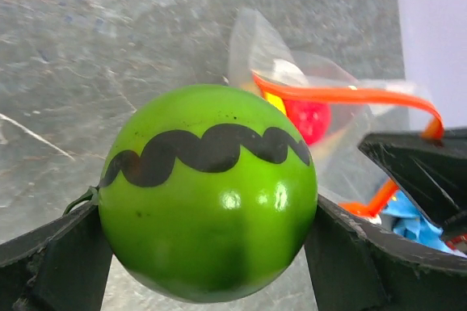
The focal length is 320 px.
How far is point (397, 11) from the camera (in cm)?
68.5
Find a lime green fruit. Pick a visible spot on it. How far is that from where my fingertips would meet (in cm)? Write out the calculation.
Where the fingertips would meet: at (208, 196), depth ≈ 14.9 cm
Lime green fruit: at (207, 216), depth ≈ 8.8 cm
Forward = object depth - fingertip depth = 8.8 - 14.9 = -6.1 cm
Right of the fingertips ≈ 0.1 cm
Down from the fingertips ≈ -0.2 cm
Distance = sqrt(forward^2 + right^2 + down^2) = sqrt((-6.1)^2 + 0.1^2 + (-0.2)^2) = 6.1 cm
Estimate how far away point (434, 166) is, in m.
0.210
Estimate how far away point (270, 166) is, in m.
0.094
